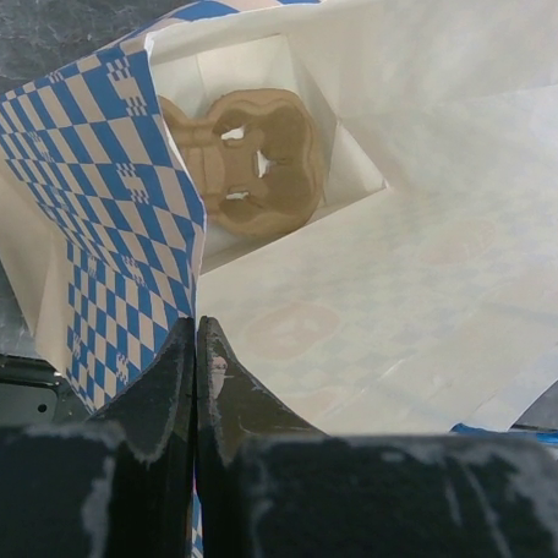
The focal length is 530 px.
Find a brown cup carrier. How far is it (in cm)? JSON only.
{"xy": [261, 200], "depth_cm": 38.2}
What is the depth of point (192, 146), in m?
0.35
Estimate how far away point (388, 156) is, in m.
0.39
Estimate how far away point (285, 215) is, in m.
0.39
